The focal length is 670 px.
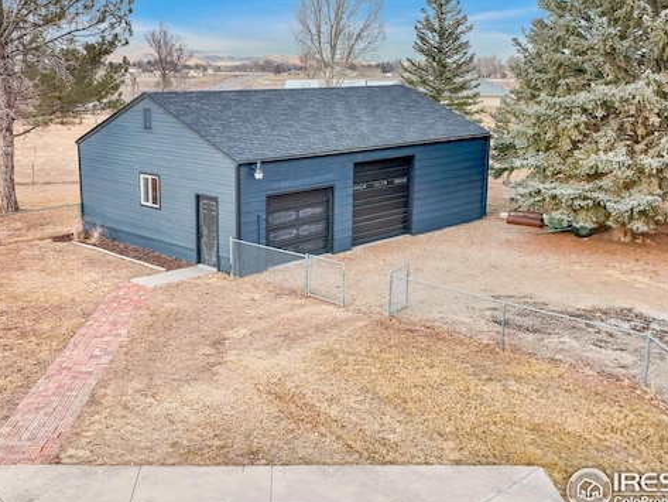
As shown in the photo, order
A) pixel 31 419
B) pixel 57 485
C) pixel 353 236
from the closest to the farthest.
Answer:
1. pixel 57 485
2. pixel 31 419
3. pixel 353 236

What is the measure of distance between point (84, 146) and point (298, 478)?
14.7 meters

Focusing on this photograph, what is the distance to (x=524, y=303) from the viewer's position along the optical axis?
534 inches

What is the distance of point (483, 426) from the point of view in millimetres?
8070

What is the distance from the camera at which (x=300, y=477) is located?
22.3 feet

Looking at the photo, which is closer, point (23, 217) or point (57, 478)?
point (57, 478)

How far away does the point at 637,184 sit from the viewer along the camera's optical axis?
17589mm

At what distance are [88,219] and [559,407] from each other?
1464cm

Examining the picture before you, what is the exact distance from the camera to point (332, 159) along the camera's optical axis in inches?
656

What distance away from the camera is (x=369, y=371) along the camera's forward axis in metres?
9.62

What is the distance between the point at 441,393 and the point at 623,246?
37.8 feet

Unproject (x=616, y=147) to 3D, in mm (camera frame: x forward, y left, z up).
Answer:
(17646, -7209, 2648)

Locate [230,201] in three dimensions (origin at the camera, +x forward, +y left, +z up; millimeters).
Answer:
(14779, 2300, 1102)

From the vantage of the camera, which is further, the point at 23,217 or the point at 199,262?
the point at 23,217

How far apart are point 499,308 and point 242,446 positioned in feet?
23.1

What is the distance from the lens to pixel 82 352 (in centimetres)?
1014

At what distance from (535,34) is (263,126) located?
43.2 feet

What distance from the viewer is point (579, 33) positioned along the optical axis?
1910 cm

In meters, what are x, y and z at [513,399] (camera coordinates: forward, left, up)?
(8.85, -2.30, -1.91)

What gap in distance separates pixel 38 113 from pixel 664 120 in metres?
19.8

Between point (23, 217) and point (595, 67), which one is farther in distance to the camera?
point (23, 217)

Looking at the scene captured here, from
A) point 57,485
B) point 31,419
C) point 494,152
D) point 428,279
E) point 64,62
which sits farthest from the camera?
point 494,152

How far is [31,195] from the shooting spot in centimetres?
2782
